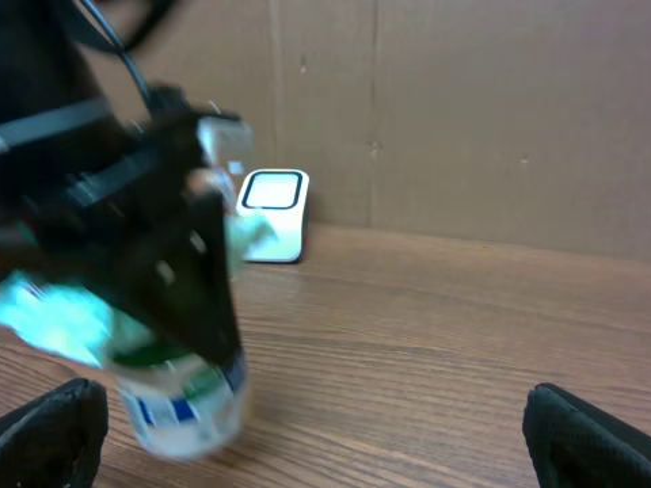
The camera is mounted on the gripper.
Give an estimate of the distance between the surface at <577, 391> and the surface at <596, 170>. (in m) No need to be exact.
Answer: approx. 0.29 m
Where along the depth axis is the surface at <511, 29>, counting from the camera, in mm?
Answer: approx. 493 mm
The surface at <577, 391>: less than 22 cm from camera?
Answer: no
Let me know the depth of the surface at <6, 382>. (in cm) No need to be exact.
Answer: approx. 36 cm
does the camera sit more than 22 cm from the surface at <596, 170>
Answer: yes
